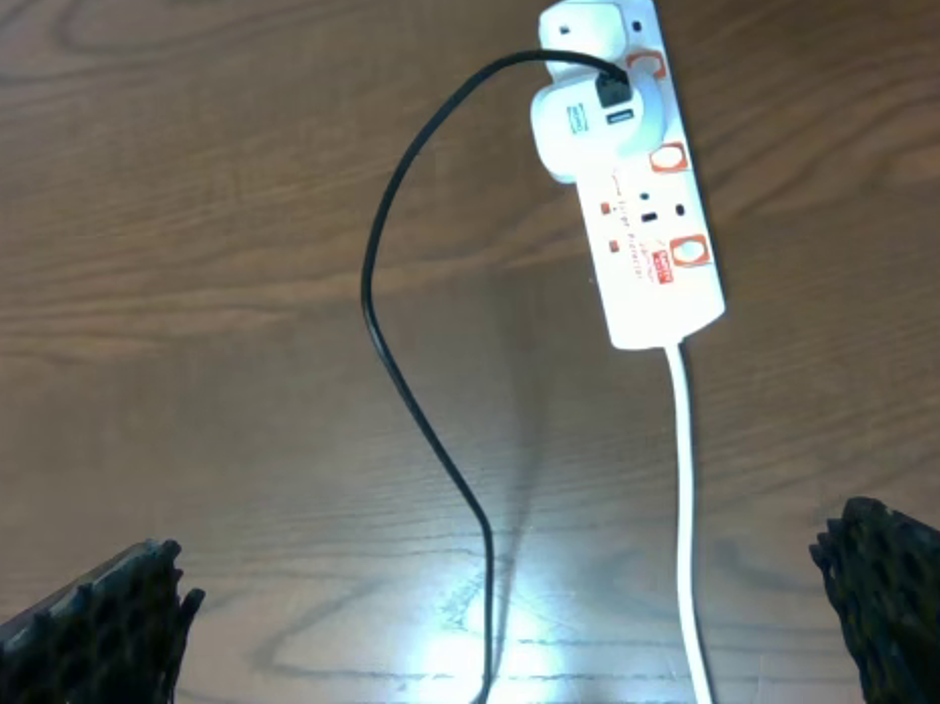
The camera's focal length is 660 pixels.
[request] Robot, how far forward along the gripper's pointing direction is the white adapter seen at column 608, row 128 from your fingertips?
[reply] 11.2 inches
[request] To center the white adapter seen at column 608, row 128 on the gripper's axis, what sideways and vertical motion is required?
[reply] right 2.6 inches, up 1.1 inches
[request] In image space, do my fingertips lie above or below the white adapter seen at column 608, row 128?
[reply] below
